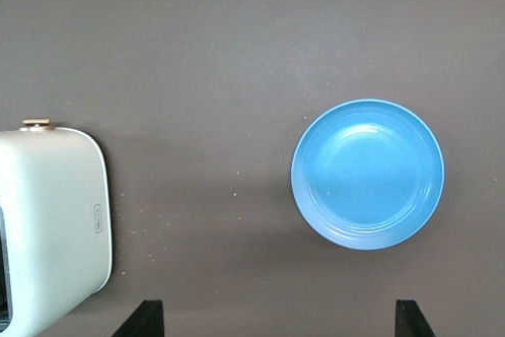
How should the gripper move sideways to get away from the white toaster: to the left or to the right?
Right.

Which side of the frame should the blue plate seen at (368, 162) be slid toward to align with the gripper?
Left.

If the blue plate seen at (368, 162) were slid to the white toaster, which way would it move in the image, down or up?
Down.

